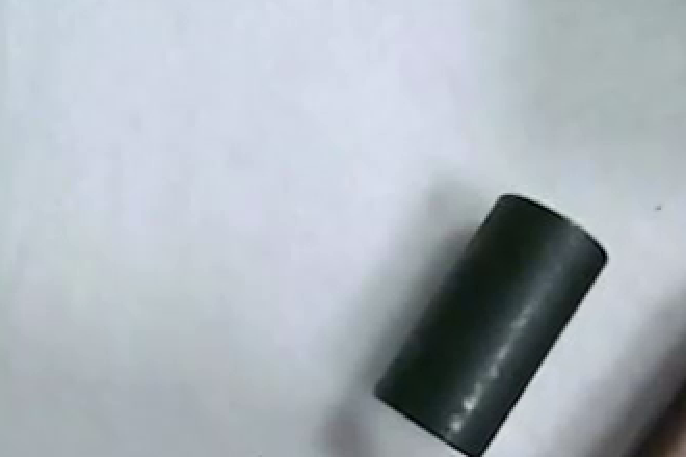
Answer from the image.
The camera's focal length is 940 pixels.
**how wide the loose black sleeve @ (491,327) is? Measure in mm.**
~18 millimeters

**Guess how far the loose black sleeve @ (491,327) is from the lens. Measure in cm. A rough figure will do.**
~13 centimeters

